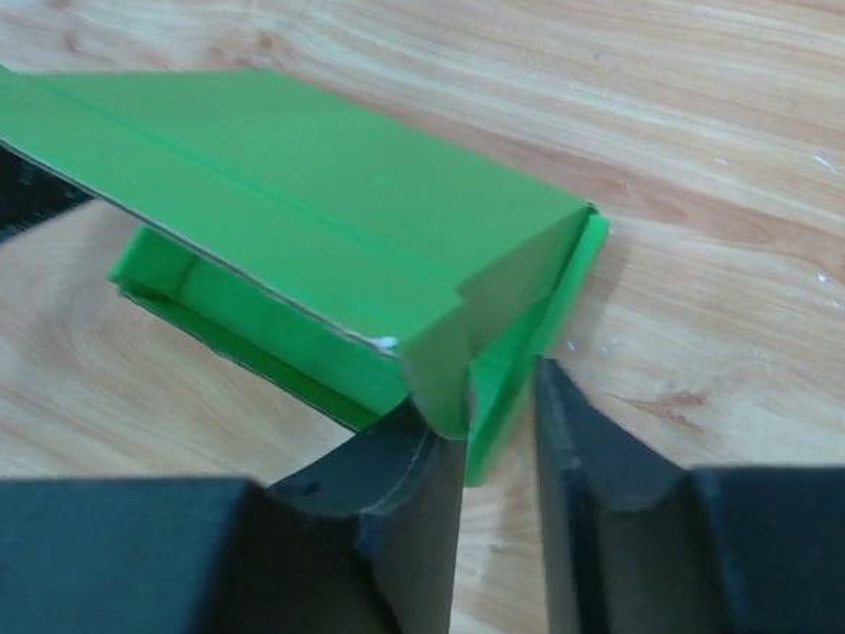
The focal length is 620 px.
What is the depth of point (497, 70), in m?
0.221
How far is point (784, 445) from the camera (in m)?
0.186
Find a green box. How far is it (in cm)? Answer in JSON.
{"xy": [366, 261], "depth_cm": 10.5}
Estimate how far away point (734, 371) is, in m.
0.192
